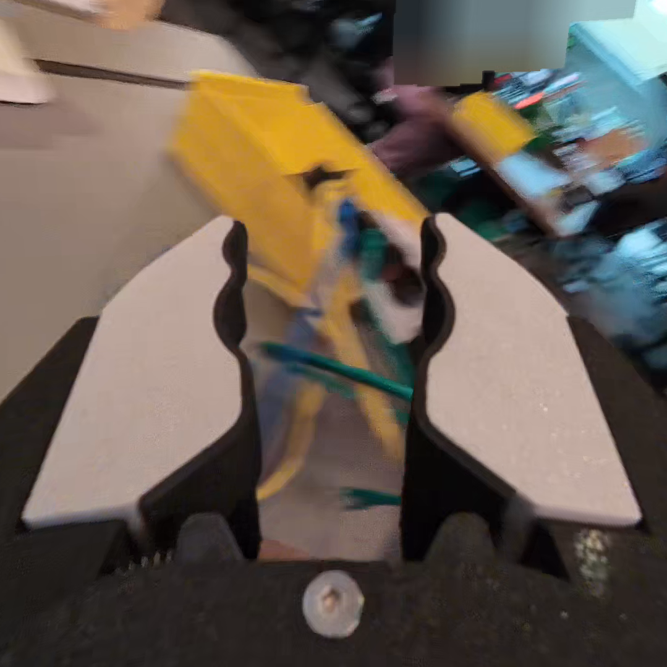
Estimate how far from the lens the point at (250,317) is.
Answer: 488 millimeters
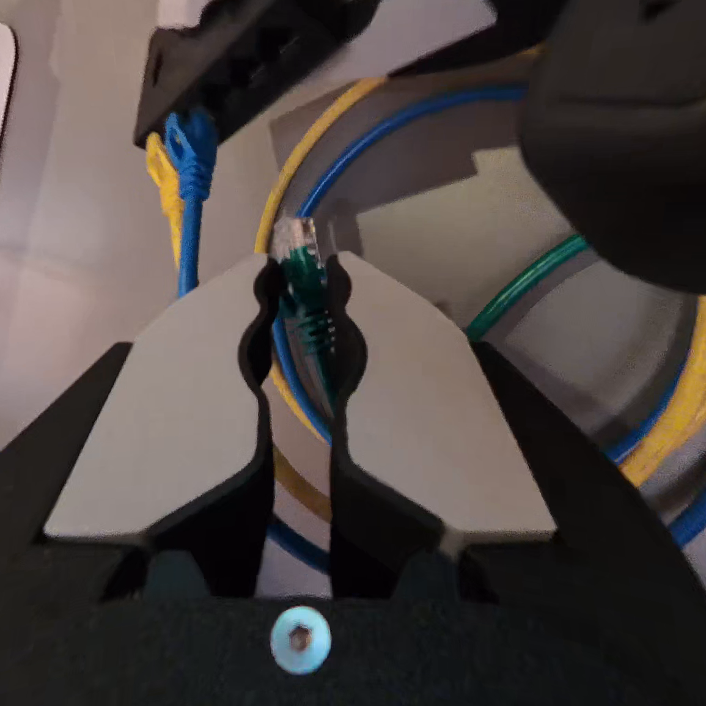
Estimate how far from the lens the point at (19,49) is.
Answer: 321 millimeters
